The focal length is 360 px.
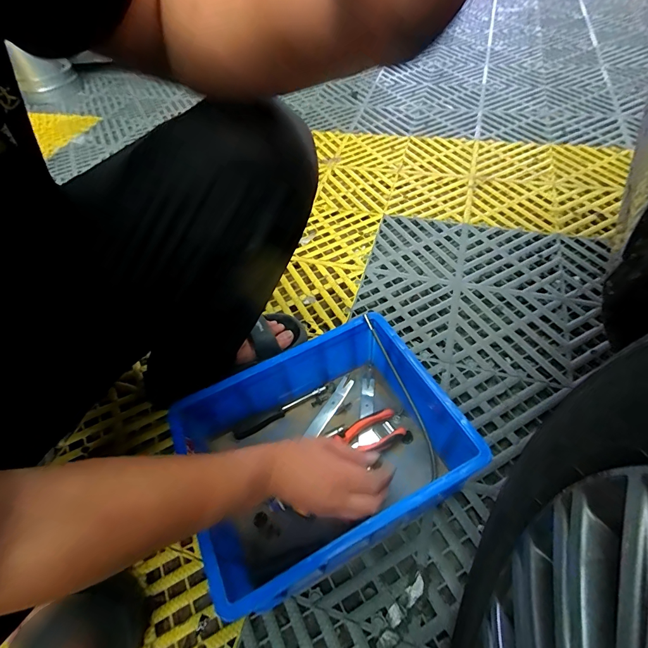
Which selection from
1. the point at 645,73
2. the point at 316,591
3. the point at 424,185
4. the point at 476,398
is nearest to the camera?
the point at 316,591

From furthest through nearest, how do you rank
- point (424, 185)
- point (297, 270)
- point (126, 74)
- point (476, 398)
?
point (126, 74) → point (424, 185) → point (297, 270) → point (476, 398)

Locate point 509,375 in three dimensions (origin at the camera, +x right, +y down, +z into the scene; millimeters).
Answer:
(321, 89, 630)

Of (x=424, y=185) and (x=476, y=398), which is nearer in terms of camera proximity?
(x=476, y=398)

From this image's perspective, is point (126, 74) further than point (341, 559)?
Yes

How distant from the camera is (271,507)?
52.1cm

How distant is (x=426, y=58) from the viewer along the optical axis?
153.6 cm

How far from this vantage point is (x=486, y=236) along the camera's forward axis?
2.758 feet

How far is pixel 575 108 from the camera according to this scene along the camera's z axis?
3.878 ft

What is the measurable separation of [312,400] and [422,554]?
265 mm

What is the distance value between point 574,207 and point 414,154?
45.2 centimetres

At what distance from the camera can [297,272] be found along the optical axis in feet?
2.716

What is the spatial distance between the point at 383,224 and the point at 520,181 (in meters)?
0.397

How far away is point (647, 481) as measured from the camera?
165 mm

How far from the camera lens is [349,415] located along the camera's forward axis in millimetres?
597

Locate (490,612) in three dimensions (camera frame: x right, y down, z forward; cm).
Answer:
(14.1, 24.3, 30.7)

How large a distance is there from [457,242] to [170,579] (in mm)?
820

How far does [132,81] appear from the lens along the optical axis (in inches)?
62.90

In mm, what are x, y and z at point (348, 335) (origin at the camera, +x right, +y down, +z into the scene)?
(39, 17, 563)

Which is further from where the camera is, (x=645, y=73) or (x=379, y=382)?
(x=645, y=73)

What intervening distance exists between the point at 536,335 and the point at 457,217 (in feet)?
1.190

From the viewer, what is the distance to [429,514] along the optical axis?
1.650 ft

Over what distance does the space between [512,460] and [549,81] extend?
1.446 m
